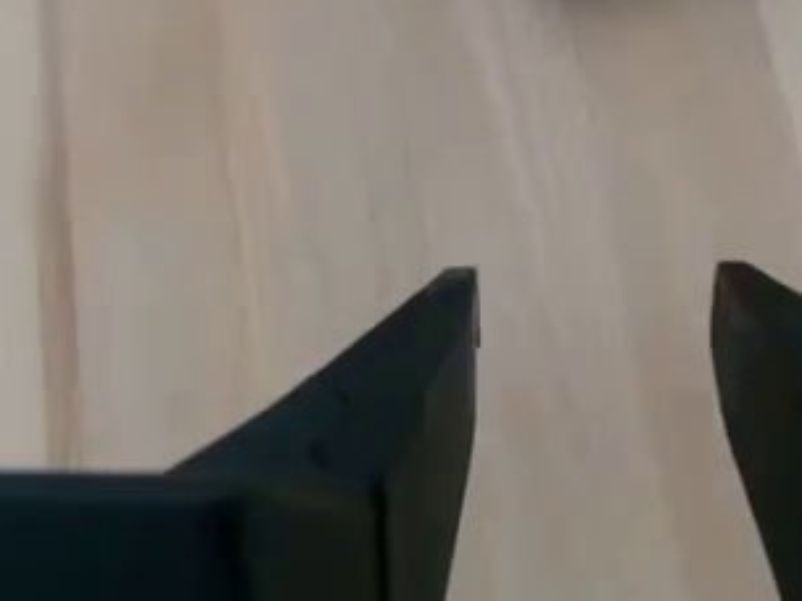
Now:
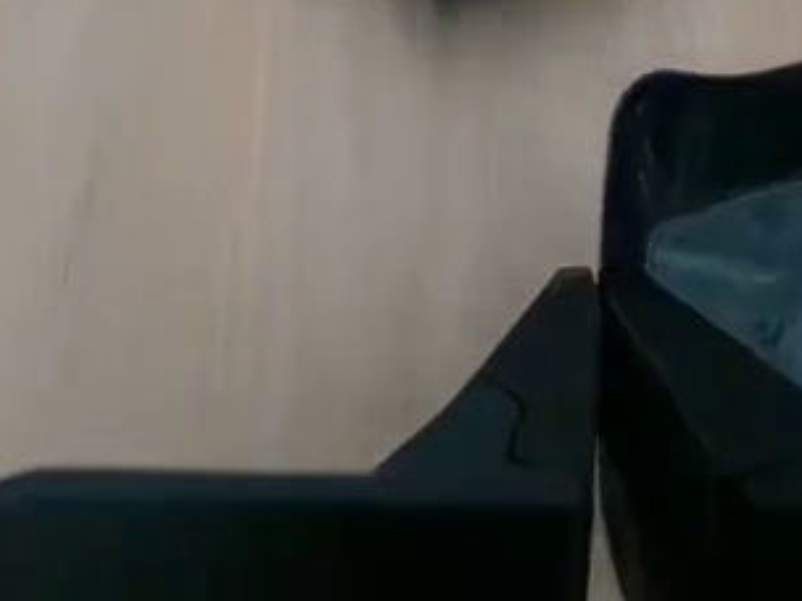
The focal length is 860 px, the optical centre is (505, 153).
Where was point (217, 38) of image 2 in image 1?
[219, 261]
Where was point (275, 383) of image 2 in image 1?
hidden
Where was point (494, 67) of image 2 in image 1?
[418, 229]
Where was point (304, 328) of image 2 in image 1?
hidden
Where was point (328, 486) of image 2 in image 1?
on the gripper
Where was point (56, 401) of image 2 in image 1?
hidden
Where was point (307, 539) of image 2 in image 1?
on the gripper
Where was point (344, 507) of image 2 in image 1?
on the gripper
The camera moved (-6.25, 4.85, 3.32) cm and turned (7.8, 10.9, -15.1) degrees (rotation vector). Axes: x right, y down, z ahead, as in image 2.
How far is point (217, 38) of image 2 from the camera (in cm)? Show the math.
Match in image 1: (219, 261)
Lens distortion: small
Corrected for the turn = (219, 261) rotated by (-7.8, -10.9, 15.1) degrees = (-22, 286)
Shift in y = 286 - 38 = 248 px
Pixels from centre = 286 - 153 = 133 px
Depth = (focal length * move down - pixels from centre * move ahead) / shift = (860 * 4.85 - 133 * 3.32) / 248 = (4171 - 441.56) / 248 = 3729.44 / 248 = 15.0 cm
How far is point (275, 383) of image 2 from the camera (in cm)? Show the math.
Match in image 1: hidden, so can't triangulate
Depth ~ 13.2 cm
